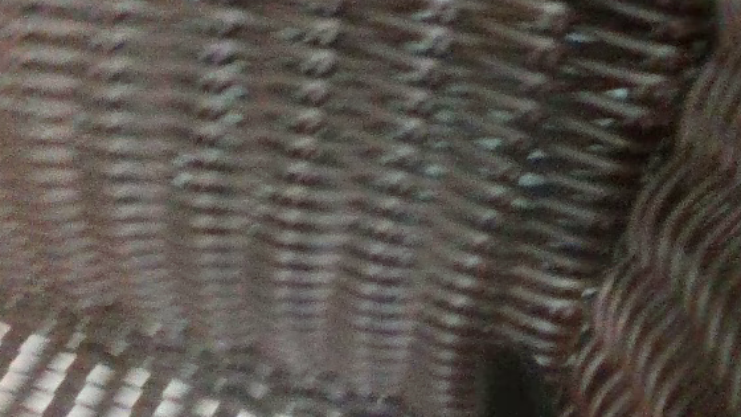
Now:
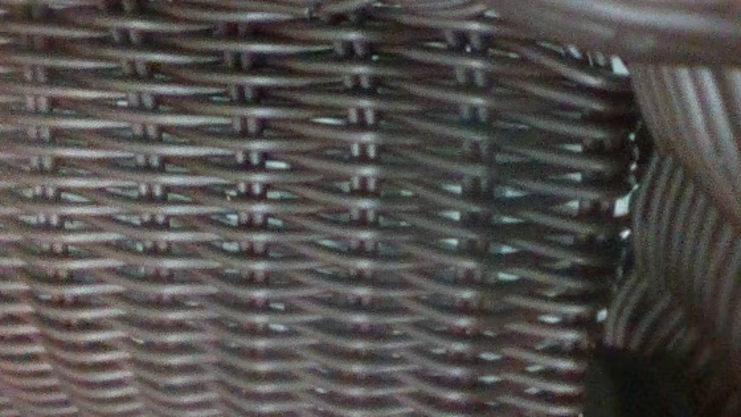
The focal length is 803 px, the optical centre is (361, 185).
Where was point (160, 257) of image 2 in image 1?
out of view
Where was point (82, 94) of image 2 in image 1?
out of view
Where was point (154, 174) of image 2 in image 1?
out of view
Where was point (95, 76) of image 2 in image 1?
out of view
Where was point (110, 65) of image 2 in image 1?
out of view
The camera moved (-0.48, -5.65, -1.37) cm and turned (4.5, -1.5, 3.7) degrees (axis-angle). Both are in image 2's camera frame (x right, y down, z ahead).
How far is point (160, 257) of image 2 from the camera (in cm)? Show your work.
In image 1: out of view, so can't triangulate
Estimated depth ≈ 19.9 cm
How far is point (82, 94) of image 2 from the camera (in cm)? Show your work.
In image 1: out of view, so can't triangulate
Estimated depth ≈ 19.0 cm
